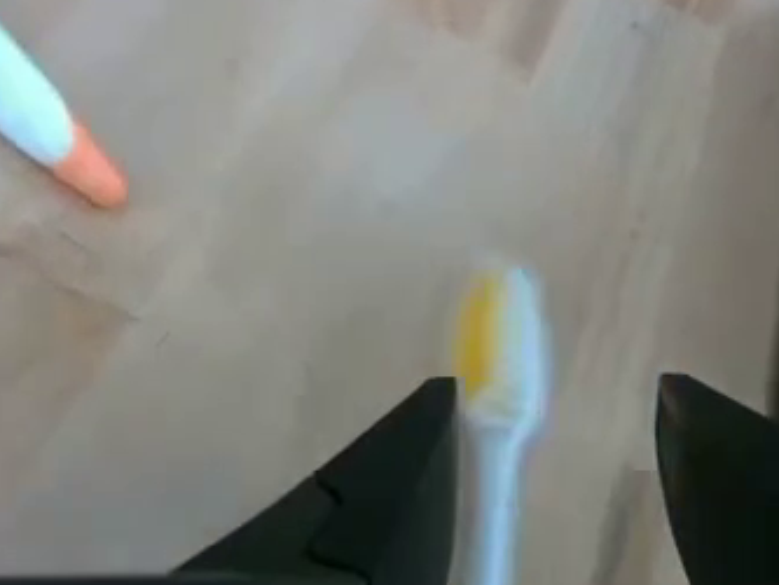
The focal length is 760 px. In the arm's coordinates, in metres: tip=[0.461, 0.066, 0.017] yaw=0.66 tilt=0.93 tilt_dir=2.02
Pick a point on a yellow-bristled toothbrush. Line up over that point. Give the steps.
Yellow-bristled toothbrush: pixel (499, 324)
Where the gripper would land: (517, 469)
Gap right in the image ≈ -0.004 m
Gap up in the image ≈ 0.027 m
Image right, in the arm's axes = (cos(yaw), sin(yaw)) = (cos(0.66), sin(0.66)) = (0.790, 0.613)
Image up, in the arm's axes = (-sin(yaw), cos(yaw)) = (-0.613, 0.790)
Move = gap right × image right + gap up × image up = -0.004 × (0.790, 0.613) + 0.027 × (-0.613, 0.790) = (-0.020, 0.019) m
Goal = tip + move = (0.461, 0.066) + (-0.020, 0.019) = (0.441, 0.085) m
Length of the move = √((-0.020)² + 0.019²) = 0.028 m
Lined up before moving (within 0.02 m)? 0.028 ≥ 0.02, so no
